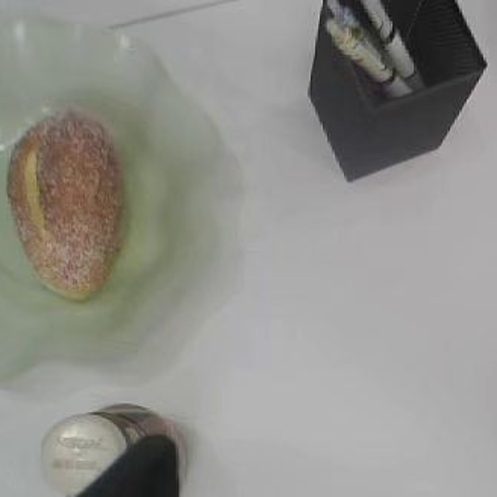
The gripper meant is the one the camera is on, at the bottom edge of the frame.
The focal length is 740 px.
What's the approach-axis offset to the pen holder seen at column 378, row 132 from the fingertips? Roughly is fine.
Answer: Roughly 343 millimetres
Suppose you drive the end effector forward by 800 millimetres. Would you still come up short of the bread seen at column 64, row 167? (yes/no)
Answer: No
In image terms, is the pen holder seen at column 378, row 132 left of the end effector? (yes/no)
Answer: No
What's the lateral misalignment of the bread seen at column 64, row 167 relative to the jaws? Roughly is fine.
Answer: 156 millimetres left
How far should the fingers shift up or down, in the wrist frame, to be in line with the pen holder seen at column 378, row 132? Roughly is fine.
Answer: 2 millimetres up
